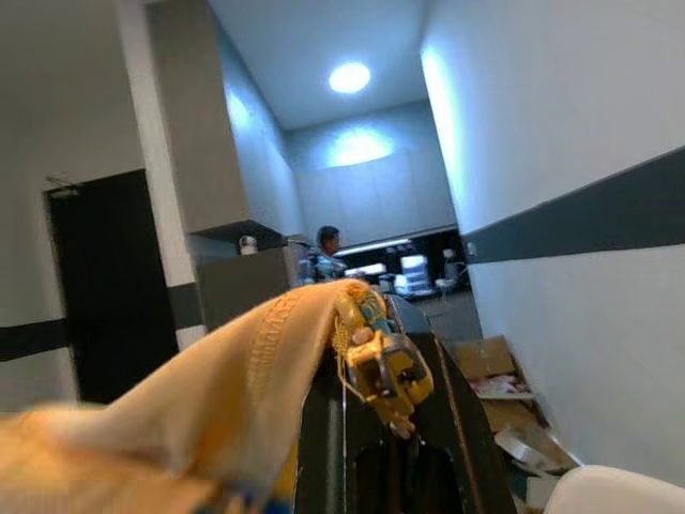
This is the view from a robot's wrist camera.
The distance between the lens and pixel (593,472) is 664mm.
